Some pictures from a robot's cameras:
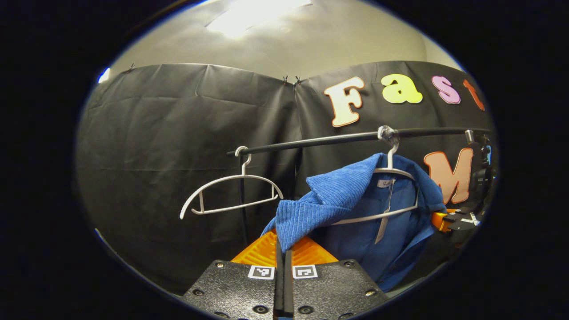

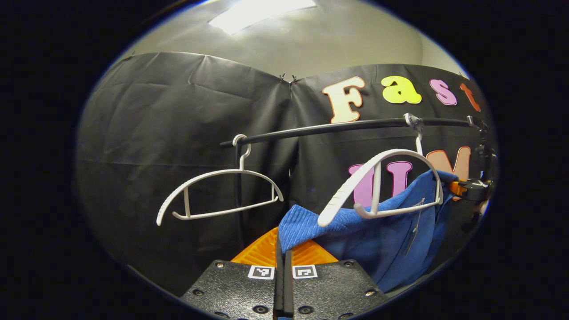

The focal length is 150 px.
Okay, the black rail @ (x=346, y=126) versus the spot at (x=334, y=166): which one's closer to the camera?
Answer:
The black rail @ (x=346, y=126)
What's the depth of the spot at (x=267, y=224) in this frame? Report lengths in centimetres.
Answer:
63.3 centimeters
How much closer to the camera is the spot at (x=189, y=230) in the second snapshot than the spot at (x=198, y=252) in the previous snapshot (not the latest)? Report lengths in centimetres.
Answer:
6.0 centimeters
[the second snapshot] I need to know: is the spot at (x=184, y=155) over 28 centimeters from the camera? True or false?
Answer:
True
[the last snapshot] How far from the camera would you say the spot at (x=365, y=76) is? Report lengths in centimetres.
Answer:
59.3 centimeters
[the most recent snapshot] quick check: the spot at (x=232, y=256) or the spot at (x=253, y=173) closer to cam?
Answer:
The spot at (x=253, y=173)
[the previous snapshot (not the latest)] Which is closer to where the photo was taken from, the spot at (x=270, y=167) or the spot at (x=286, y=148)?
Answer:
The spot at (x=286, y=148)
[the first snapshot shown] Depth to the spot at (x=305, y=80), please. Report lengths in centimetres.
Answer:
91.9 centimeters
